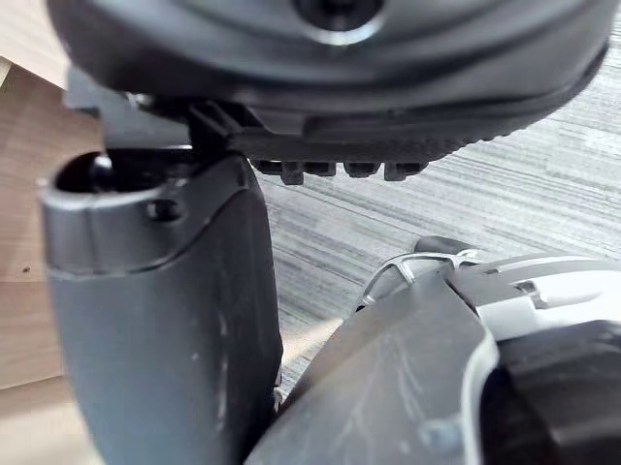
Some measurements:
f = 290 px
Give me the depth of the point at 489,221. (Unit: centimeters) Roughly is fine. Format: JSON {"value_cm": 56}
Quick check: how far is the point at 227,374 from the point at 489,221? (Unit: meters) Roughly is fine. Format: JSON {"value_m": 0.61}
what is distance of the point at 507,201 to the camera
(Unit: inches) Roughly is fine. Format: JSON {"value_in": 22}
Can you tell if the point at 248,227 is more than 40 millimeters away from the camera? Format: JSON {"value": true}
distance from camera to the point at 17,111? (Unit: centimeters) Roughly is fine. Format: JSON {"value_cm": 33}
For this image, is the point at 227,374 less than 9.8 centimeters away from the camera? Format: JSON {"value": true}
